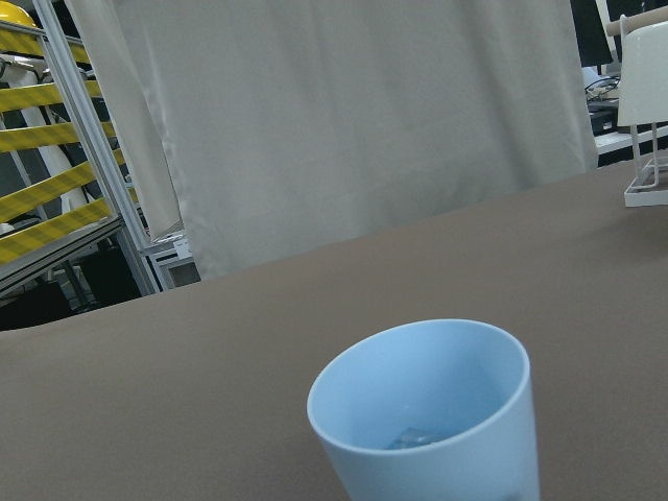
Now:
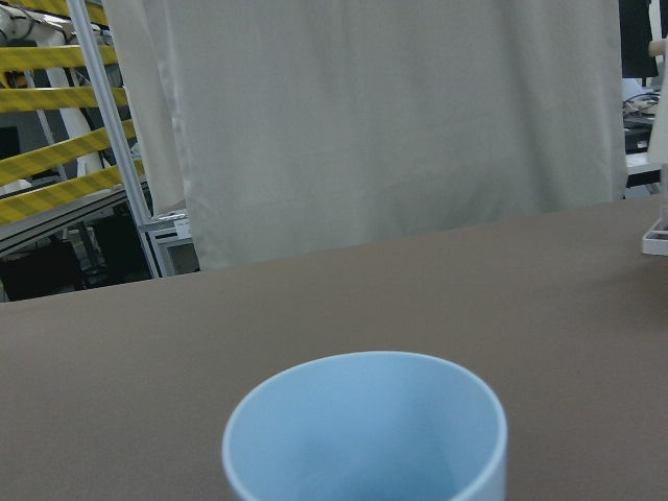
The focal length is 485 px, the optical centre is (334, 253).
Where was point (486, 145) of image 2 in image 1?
[465, 139]
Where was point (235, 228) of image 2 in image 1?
[233, 242]
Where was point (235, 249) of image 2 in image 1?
[235, 263]
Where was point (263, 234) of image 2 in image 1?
[261, 245]
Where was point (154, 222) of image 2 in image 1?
[154, 245]
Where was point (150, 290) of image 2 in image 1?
[176, 297]
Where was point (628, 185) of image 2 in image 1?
[600, 164]
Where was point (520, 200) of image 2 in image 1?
[501, 188]
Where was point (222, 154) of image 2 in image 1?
[215, 173]
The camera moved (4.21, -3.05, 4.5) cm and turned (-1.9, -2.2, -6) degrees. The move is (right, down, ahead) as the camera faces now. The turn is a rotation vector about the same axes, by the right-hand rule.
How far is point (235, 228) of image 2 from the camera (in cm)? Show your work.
Same point in image 1: (233, 242)
Lens distortion: small
Without the rotation = (233, 242) rotated by (1.9, 2.2, 6) degrees = (255, 217)
Disparity in x = 255 - 235 = 20 px
Pixels from centre = 255 - 334 = -79 px
Depth = (focal length * move right - pixels from centre * move ahead) / disparity = (485 * 4.21 - (-79) * 4.5) / 20 = (2041.85 - (-355.5)) / 20 = 2397.35 / 20 = 119.9 cm
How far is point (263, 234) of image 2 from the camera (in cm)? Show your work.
Same point in image 1: (261, 245)
Lens distortion: small
Without the rotation = (261, 245) rotated by (1.9, 2.2, 6) degrees = (282, 222)
Disparity in x = 282 - 263 = 19 px
Pixels from centre = 282 - 334 = -52 px
Depth = (focal length * move right - pixels from centre * move ahead) / disparity = (485 * 4.21 - (-52) * 4.5) / 19 = (2041.85 - (-234)) / 19 = 2275.85 / 19 = 119.8 cm
